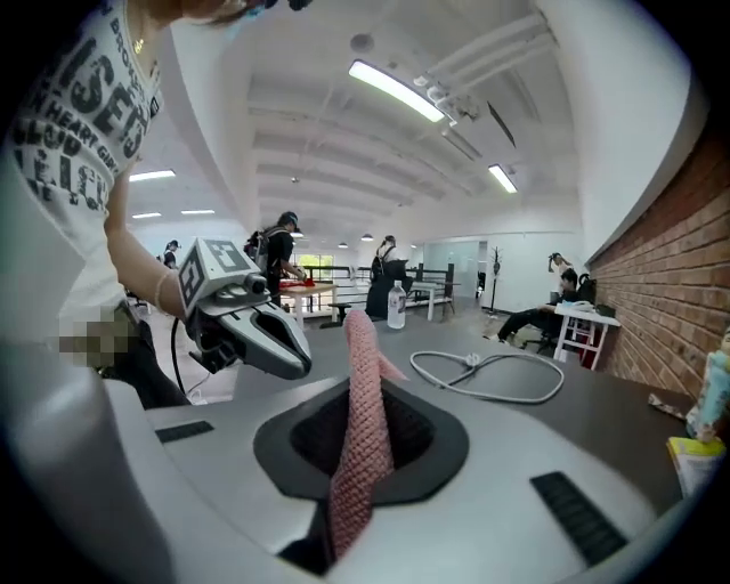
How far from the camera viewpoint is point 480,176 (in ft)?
12.053

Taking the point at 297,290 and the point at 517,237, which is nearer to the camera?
the point at 297,290

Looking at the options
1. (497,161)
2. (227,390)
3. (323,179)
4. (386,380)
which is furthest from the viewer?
(323,179)

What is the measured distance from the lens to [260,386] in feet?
1.002

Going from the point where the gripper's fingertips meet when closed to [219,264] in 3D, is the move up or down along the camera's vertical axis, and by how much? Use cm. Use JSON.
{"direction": "up", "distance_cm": 8.1}

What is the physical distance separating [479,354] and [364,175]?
16.628 ft

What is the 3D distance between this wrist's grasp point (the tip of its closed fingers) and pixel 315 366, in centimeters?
36.1

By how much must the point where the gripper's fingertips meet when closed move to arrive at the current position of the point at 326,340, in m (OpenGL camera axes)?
(-0.137, -0.129, -0.480)

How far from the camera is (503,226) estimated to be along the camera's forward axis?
4.091 meters

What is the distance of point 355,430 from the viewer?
67 mm

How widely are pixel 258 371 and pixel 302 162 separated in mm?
4613

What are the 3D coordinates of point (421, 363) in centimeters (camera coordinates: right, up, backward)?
(15.3, -20.9, -45.0)

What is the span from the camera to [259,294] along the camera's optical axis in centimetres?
20.4

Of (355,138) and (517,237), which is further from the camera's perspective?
(517,237)

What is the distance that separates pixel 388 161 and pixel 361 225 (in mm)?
2799

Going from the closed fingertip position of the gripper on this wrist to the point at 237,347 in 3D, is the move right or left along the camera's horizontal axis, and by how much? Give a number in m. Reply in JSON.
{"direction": "left", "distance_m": 0.124}

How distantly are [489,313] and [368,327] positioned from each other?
569.9cm

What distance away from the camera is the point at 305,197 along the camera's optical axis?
5.038 meters

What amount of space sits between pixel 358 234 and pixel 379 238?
2.573 ft

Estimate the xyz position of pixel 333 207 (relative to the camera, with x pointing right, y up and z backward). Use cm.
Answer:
(-120.5, 295.7, -574.3)

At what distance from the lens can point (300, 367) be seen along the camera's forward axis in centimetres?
15.0

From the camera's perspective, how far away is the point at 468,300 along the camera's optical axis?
211.88 inches

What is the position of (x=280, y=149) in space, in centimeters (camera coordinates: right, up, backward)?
(-180.5, 289.0, -274.3)

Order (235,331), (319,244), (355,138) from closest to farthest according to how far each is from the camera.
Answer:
(235,331) < (355,138) < (319,244)

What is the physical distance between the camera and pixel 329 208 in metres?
5.725

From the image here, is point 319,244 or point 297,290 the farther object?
point 319,244

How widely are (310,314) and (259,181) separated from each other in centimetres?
392.1
